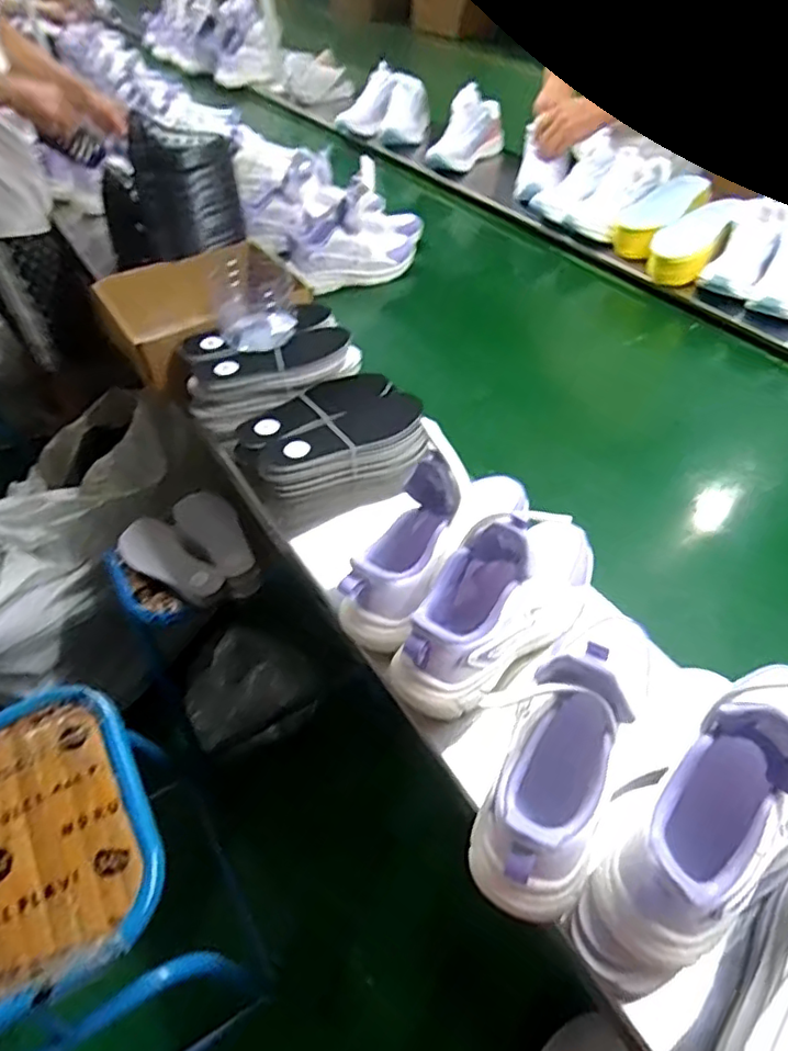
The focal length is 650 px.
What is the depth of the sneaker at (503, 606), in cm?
59.0
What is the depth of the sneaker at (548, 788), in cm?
46.0
